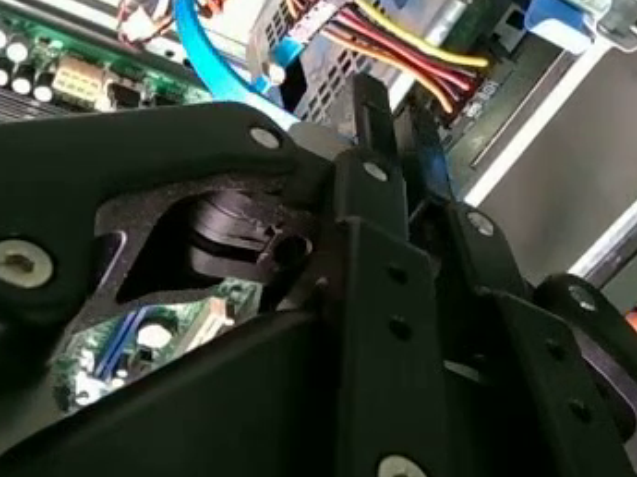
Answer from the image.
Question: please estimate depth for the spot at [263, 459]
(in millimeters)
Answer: approximately 72 mm

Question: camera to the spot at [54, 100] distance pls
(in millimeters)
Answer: approximately 317 mm

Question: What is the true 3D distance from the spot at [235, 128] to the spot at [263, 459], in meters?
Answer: approximately 0.055 m

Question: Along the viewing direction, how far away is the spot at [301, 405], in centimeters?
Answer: approximately 8.0 cm

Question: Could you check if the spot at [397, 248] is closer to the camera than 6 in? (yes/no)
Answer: yes

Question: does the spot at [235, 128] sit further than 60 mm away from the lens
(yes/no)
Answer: yes

